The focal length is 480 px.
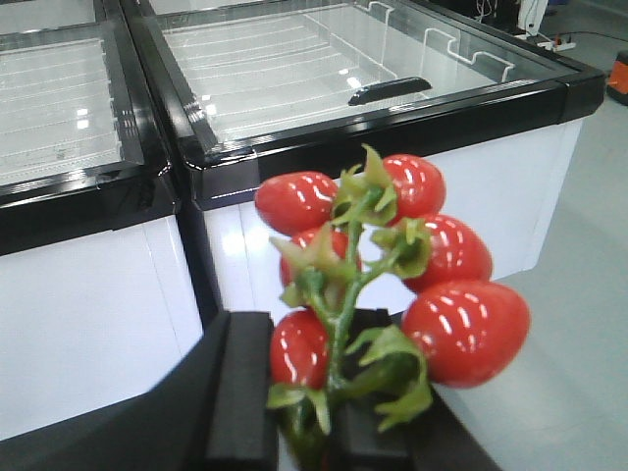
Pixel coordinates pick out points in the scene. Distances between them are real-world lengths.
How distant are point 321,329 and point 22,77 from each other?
49.59 inches

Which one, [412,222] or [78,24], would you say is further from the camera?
[78,24]

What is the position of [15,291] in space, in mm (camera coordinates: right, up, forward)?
(-440, -120, 749)

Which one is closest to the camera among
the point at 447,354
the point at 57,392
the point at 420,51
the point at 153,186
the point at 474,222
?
the point at 447,354

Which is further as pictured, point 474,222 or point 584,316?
point 584,316

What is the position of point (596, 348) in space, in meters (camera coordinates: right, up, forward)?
(0.858, -0.393, 1.418)

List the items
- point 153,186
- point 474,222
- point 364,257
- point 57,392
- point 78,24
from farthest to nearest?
point 78,24 > point 474,222 > point 57,392 > point 153,186 > point 364,257

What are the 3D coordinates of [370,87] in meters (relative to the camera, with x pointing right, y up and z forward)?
(0.124, 0.228, 0.872)

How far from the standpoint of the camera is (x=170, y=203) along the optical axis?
29.39 inches

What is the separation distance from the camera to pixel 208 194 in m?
0.746

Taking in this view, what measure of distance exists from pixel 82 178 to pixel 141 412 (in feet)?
2.277

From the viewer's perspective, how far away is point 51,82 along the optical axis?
1.077 metres

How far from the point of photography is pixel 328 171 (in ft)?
2.605

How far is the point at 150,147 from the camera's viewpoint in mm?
773

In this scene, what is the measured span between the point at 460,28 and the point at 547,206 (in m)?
0.490

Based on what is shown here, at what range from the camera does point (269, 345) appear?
103 millimetres

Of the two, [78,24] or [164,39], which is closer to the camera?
[164,39]

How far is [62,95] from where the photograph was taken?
39.88 inches

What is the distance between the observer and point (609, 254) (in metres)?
1.739

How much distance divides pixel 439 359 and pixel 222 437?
42mm

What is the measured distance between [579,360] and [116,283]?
1.279m

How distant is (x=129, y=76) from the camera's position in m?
1.028
